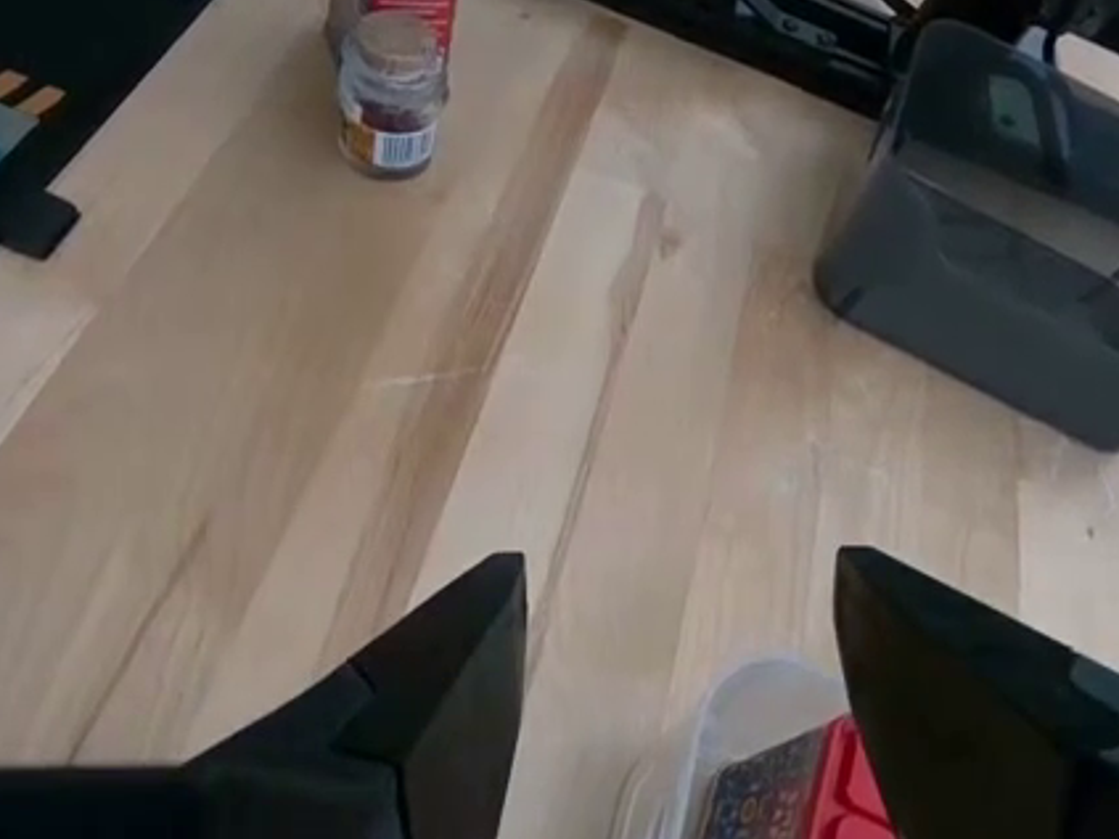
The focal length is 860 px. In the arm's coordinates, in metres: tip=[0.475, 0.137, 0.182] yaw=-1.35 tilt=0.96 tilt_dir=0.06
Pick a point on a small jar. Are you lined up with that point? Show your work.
Small jar: pixel (392, 80)
Going straight down, the gripper lands at: (486, 818)
Offset right in the image ~ -0.064 m
Offset up in the image ~ 0.249 m
Image right, in the arm's axes = (cos(yaw), sin(yaw)) = (cos(-1.35), sin(-1.35)) = (0.219, -0.976)
Image up, in the arm's axes = (-sin(yaw), cos(yaw)) = (0.976, 0.219)
Move = offset right * image right + offset up * image up = -0.064 * (0.219, -0.976) + 0.249 * (0.976, 0.219) = (0.229, 0.117) m
New position = tip + move = (0.475, 0.137) + (0.229, 0.117) = (0.704, 0.254) m
Distance to move = sqrt(0.229**2 + 0.117**2) = 0.257 m
Lined up (within 0.02 m)? 0.257 >= 0.02, so no
